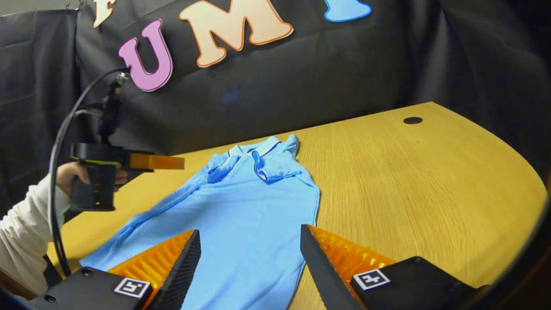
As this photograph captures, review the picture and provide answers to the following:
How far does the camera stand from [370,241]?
0.208 m

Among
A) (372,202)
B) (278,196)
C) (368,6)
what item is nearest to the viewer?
(372,202)

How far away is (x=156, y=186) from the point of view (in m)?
0.512

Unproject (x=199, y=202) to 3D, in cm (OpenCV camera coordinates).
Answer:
(-14.6, 10.9, 38.8)

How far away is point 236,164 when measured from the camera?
52.9 cm

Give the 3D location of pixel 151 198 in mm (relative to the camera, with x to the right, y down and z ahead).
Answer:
(-303, 129, 449)

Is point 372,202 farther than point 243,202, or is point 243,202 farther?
point 243,202

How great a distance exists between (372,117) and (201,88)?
597 mm

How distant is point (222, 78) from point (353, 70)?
0.447 metres

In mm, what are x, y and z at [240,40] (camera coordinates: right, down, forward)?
(-105, -433, 598)

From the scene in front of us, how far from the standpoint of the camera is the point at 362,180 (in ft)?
1.082

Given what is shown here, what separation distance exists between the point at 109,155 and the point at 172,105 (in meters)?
0.619

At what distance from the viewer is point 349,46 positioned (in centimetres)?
56.4

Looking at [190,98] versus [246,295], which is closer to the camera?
[246,295]

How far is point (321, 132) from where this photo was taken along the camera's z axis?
0.616 m

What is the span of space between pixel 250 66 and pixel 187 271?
26.75 inches

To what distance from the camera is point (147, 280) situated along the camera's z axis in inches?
2.71

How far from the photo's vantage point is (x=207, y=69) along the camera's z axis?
2.152ft

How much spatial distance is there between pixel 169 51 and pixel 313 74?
543 millimetres

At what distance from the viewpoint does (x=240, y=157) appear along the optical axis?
1.878 ft

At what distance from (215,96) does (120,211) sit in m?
0.532

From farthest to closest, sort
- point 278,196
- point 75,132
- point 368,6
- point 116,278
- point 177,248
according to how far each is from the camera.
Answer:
point 75,132 → point 368,6 → point 278,196 → point 177,248 → point 116,278

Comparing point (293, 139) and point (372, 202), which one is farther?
point (293, 139)
